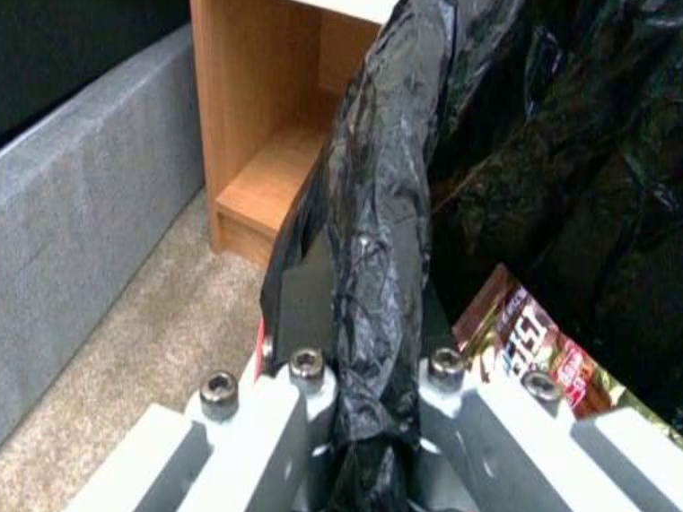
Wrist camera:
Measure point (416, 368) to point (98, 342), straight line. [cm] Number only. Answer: 51.3
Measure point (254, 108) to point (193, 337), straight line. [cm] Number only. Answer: 24.9
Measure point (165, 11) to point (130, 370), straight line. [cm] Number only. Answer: 34.6
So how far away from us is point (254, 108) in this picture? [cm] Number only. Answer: 60.1
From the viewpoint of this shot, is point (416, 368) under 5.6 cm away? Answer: nope
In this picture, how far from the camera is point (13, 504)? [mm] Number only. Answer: 386
